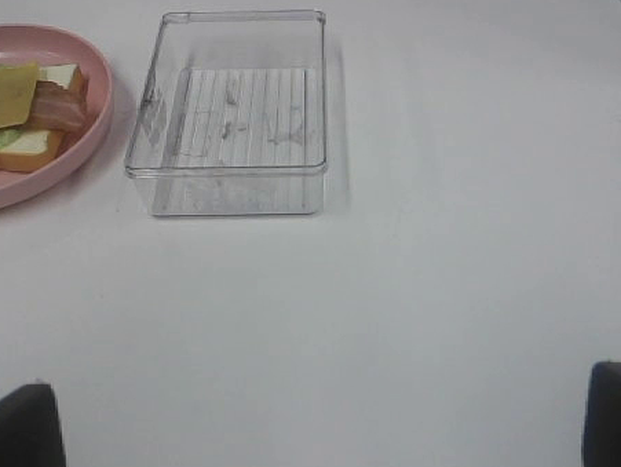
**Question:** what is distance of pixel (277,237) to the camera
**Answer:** 462 mm.

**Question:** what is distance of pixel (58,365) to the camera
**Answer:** 401 mm.

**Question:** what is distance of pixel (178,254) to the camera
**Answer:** 455 mm.

